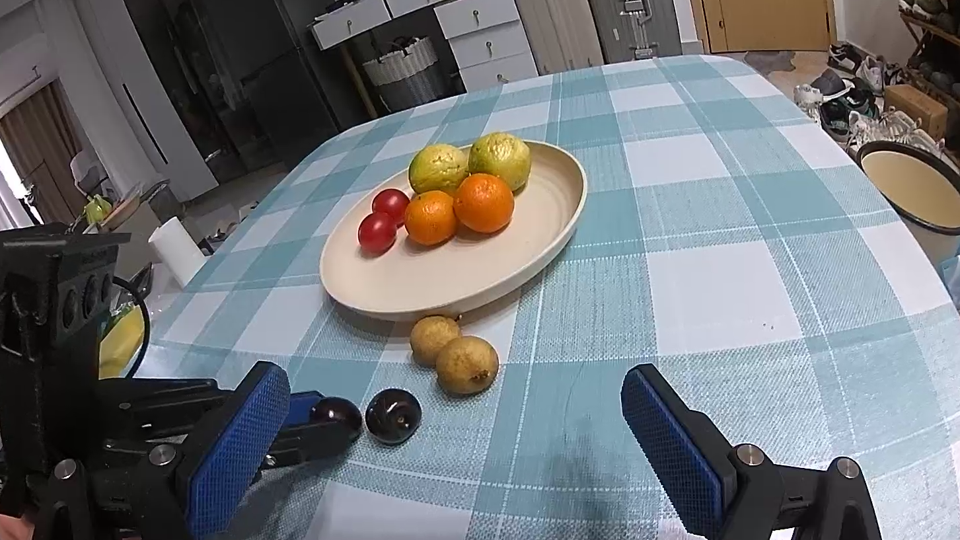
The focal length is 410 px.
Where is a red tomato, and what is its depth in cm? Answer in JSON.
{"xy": [376, 232], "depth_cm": 29.7}
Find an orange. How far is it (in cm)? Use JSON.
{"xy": [482, 197], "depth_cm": 25.9}
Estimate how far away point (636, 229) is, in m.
0.23
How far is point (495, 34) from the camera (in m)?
1.54
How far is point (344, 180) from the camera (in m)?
0.48
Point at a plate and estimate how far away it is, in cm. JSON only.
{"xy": [453, 277], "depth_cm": 25.6}
